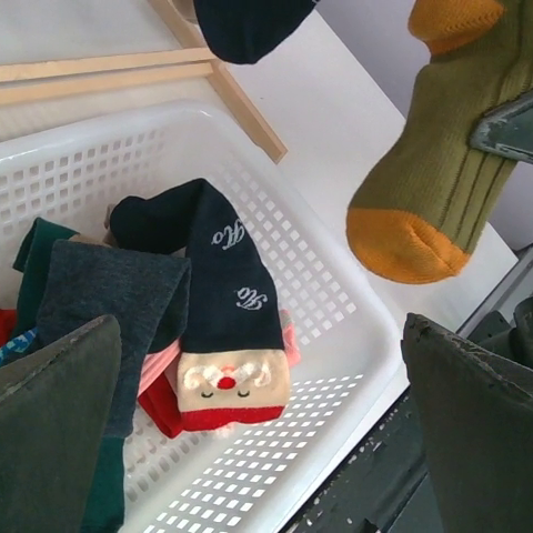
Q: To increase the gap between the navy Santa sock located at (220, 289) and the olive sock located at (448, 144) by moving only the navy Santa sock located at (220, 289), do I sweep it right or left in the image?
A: left
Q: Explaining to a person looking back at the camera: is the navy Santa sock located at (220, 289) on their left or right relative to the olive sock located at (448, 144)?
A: right
